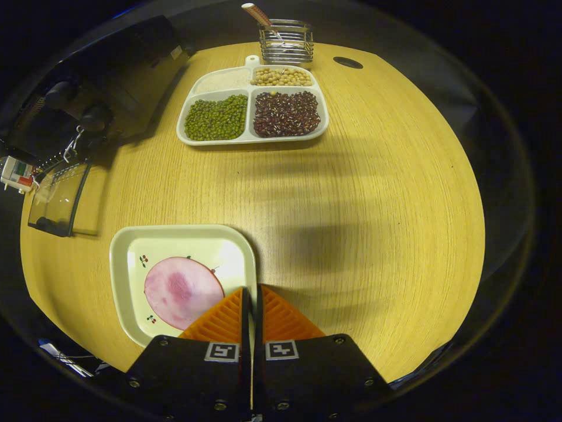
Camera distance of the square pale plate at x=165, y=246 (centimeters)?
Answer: ~14.5 centimeters.
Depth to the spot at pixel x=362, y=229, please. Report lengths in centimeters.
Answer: ~15.3 centimeters.
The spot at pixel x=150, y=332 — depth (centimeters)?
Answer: ~12.2 centimeters.
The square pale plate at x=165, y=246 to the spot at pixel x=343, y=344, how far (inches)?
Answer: ~6.4 inches.
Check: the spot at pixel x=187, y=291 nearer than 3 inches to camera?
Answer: No.
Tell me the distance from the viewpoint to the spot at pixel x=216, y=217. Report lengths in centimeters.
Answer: ~15.5 centimeters.
